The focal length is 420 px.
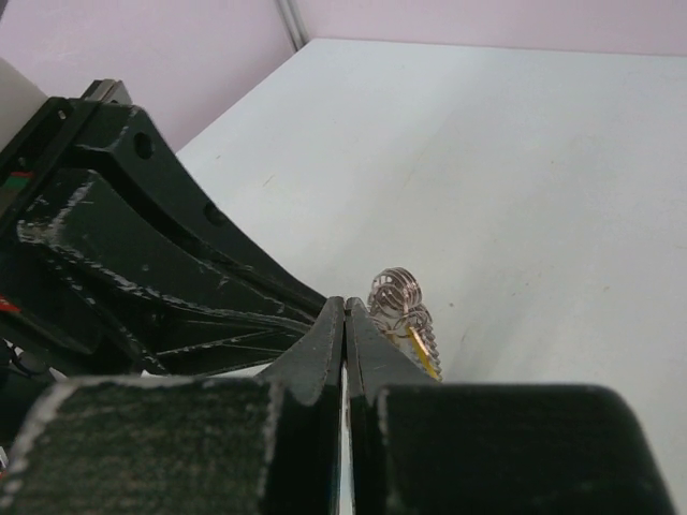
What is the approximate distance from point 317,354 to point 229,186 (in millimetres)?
568

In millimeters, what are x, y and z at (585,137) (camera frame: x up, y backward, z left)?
(141, -477, -272)

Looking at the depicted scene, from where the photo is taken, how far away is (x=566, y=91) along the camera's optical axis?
538mm

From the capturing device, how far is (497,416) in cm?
3.3

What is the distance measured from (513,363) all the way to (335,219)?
26.2cm

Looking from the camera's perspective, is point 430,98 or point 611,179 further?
point 430,98

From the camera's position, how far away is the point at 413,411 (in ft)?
0.109

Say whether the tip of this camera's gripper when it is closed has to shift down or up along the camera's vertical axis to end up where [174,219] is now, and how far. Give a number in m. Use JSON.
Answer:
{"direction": "up", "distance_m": 0.029}

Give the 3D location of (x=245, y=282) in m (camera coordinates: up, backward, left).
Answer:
(-0.008, -0.147, 0.036)

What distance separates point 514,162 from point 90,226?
0.473 metres

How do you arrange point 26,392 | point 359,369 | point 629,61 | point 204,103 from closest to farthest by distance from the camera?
1. point 359,369
2. point 26,392
3. point 629,61
4. point 204,103

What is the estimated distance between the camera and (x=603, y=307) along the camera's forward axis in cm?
34.7

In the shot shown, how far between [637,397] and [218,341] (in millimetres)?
301

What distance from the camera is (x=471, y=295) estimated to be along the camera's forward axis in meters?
0.390

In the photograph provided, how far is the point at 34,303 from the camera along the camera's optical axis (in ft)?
0.344

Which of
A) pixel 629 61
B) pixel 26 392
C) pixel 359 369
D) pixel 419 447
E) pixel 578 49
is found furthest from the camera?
pixel 578 49

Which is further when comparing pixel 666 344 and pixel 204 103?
pixel 204 103

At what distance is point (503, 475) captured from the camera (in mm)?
30

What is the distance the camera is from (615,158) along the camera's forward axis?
0.446 meters

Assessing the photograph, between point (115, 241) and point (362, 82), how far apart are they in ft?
2.203

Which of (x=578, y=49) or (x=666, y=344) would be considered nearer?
(x=666, y=344)

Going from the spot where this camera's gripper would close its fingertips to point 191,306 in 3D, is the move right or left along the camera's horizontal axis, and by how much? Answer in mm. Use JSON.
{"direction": "left", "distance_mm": 47}

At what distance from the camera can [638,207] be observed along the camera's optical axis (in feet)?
1.308

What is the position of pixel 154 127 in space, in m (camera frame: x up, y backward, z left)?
(0.040, -0.125, 0.058)

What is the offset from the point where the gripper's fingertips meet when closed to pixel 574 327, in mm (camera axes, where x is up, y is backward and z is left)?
(-39, -194, -188)

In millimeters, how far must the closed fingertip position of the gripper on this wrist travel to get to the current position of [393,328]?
58

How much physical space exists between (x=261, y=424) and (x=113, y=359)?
0.479ft
